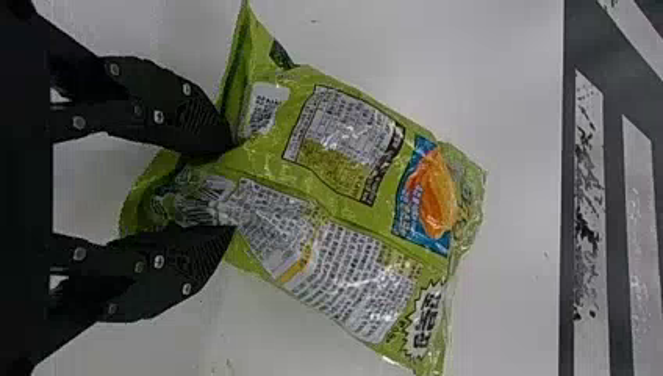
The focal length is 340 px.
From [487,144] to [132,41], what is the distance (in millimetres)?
340

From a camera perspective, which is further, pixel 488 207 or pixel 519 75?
pixel 519 75

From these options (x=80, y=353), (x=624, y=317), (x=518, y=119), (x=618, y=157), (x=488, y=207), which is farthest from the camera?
(x=618, y=157)

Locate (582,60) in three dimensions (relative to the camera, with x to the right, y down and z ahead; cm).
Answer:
(174.5, -89.6, 239.1)

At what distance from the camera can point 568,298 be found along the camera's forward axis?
1.843 m

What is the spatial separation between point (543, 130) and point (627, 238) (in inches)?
104.35

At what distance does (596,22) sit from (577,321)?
2270mm

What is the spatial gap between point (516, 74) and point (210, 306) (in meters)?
0.437

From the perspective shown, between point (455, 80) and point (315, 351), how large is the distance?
11.70 inches

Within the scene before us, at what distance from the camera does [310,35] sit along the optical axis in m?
0.272

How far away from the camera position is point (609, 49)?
105.87 inches

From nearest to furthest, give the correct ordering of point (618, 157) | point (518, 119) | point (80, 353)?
point (80, 353)
point (518, 119)
point (618, 157)

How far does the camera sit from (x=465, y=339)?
313mm

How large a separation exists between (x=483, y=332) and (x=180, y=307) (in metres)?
0.278

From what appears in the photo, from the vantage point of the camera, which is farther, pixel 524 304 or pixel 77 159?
pixel 524 304

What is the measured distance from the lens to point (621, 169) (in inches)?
97.68

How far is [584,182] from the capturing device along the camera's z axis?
2.132 metres

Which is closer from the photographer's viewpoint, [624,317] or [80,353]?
[80,353]

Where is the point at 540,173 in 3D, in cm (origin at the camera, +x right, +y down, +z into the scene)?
(25.6, -1.7, 42.5)

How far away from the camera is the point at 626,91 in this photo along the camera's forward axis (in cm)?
275.2

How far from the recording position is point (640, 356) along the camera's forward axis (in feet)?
7.192

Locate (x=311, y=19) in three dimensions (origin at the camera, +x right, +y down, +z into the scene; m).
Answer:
(-0.020, -0.135, 0.274)

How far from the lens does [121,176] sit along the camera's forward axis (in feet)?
0.642
